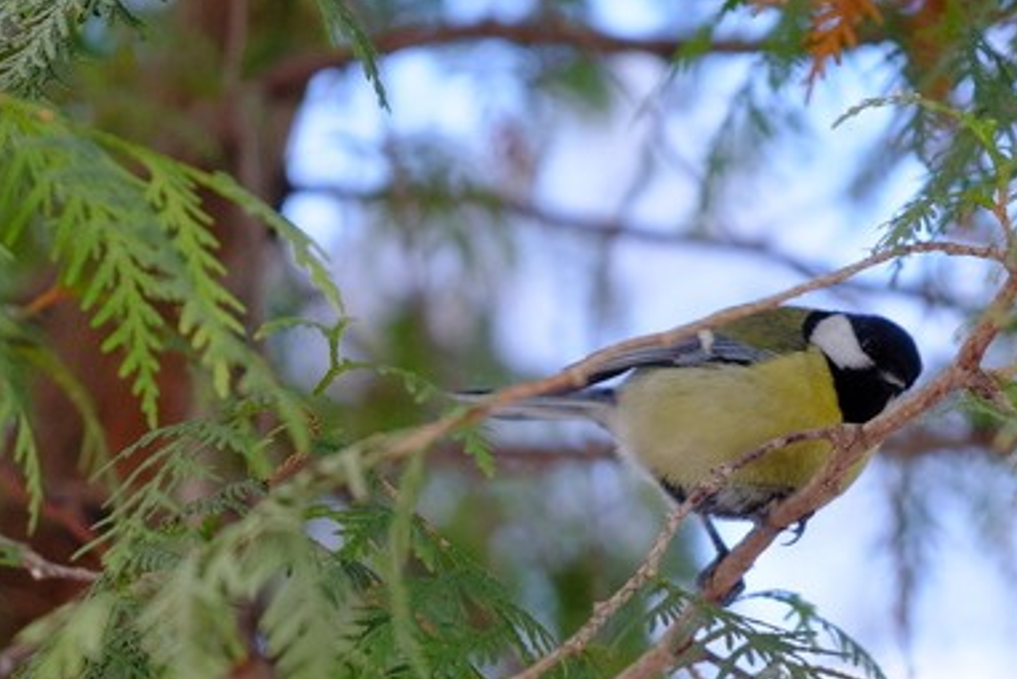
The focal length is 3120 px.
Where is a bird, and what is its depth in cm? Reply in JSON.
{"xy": [736, 403], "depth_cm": 84.1}
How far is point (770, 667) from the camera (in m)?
0.573
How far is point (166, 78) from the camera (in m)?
0.910
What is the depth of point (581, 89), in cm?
95.9
